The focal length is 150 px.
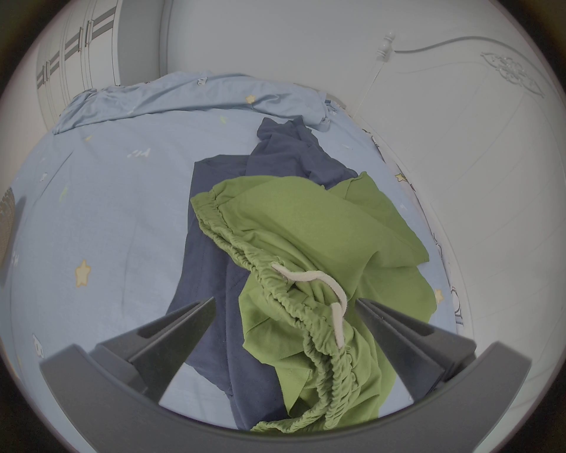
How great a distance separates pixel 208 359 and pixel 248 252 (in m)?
0.11

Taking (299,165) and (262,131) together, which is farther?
(262,131)

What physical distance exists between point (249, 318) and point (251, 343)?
0.02 meters

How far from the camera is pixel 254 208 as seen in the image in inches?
6.15

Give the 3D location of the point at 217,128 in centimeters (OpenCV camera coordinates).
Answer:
(-15.5, -23.3, 30.9)

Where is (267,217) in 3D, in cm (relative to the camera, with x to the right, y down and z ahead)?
(-1.5, -1.0, 15.5)

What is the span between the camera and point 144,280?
128 millimetres

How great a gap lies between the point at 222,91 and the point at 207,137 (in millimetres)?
242

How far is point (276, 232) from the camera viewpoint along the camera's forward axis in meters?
0.15

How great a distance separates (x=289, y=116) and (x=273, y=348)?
0.53 m

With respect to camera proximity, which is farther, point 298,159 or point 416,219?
point 416,219

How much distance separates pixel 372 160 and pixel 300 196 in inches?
16.09

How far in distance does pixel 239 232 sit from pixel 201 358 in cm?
12.7

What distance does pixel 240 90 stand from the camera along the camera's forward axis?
1.227 ft

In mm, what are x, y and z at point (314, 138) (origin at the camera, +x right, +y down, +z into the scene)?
(80, -221, 350)

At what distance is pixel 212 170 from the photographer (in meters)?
0.23

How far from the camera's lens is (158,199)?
0.18m

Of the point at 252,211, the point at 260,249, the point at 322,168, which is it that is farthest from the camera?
the point at 322,168

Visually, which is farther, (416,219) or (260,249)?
(416,219)

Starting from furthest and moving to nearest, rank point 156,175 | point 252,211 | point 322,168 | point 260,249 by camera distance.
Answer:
point 322,168, point 156,175, point 252,211, point 260,249

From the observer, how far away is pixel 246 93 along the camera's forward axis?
37.9cm

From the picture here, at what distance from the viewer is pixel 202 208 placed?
16.4 centimetres

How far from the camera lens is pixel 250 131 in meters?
0.33
